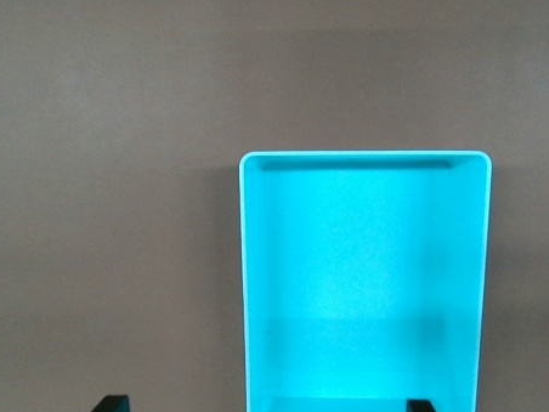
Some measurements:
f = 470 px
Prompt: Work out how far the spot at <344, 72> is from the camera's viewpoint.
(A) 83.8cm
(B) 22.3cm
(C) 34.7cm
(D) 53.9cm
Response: (D) 53.9cm

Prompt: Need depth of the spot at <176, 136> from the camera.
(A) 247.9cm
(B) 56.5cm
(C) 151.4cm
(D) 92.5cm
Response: (B) 56.5cm

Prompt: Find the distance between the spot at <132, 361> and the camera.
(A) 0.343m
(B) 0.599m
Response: (B) 0.599m

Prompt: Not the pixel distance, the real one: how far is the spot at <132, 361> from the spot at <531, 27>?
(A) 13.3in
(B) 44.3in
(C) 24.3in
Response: (C) 24.3in

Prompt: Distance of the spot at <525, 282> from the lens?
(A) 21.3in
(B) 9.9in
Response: (A) 21.3in

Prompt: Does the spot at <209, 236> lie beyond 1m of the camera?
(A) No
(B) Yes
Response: (A) No

